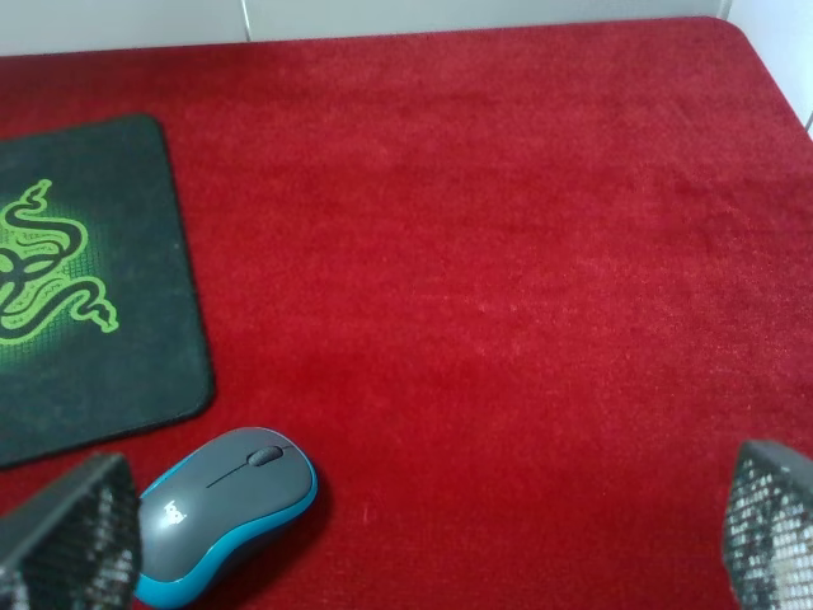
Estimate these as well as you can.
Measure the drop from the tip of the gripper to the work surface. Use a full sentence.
To bring its tips level with the work surface, the hand must descend 24.6 centimeters.
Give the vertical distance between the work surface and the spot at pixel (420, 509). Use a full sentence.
Relative to the work surface, the height of the spot at pixel (420, 509) is 0.0 centimeters.
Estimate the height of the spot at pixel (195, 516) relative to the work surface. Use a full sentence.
Measured up from the work surface, the spot at pixel (195, 516) is at 3.7 centimeters.
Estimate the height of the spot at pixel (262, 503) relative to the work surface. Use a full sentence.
Relative to the work surface, the height of the spot at pixel (262, 503) is 2.9 centimeters.
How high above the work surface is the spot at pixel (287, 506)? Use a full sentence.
The spot at pixel (287, 506) is 2.2 centimeters above the work surface.
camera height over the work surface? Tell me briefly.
The camera is 35.7 centimeters above the work surface.
